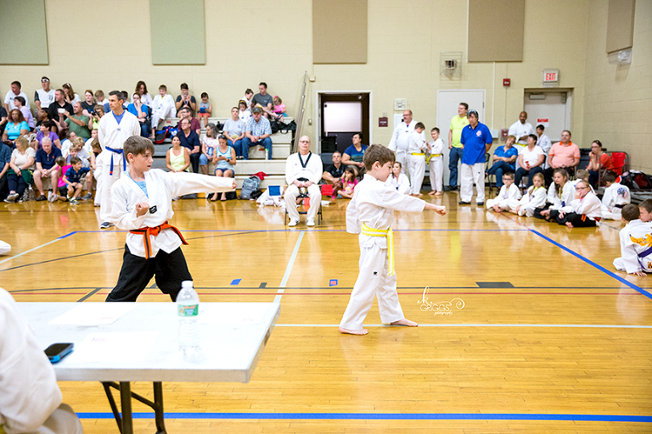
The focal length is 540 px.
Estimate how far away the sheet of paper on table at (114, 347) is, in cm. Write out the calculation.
Edge pixels: (75, 348), (152, 345)
True size across the view ≈ 33.1 cm
Size in pixels = √((152 - 75)² + (348 - 345)²) = 77 px
Distance = focal length · true size / size in pixels = 540 · 33.1 / 77 = 232.1 cm
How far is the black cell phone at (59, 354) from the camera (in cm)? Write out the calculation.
Edge pixels: (48, 358), (73, 343)
True size across the view ≈ 12.0 cm
Size in pixels = √((73 - 48)² + (358 - 343)²) = 29 px
Distance = focal length · true size / size in pixels = 540 · 12.0 / 29 = 223.4 cm
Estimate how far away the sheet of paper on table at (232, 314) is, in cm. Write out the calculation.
Edge pixels: (200, 314), (265, 314)
True size across the view ≈ 32.1 cm
Size in pixels = 265 - 200 = 65 px
Distance = focal length · true size / size in pixels = 540 · 32.1 / 65 = 266.7 cm
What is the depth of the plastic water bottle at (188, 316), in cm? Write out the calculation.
Edge pixels: (187, 280), (188, 361)
True size across the view ≈ 35.9 cm
Size in pixels = √((188 - 187)² + (361 - 280)²) = 81 px
Distance = focal length · true size / size in pixels = 540 · 35.9 / 81 = 239.3 cm
